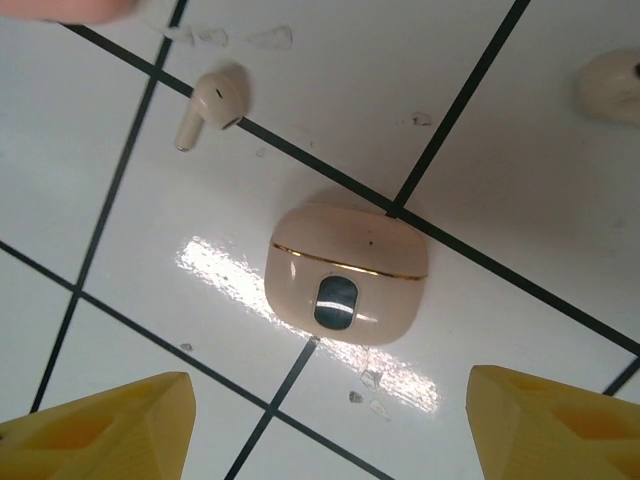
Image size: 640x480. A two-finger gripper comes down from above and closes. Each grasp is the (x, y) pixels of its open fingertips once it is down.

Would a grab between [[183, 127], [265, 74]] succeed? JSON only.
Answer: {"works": true}

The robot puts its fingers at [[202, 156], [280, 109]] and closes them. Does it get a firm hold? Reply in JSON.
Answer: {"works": false, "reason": "slips"}

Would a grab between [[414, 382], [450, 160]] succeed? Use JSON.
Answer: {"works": false, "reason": "slips"}

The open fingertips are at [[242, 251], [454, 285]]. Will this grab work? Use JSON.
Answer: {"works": true}

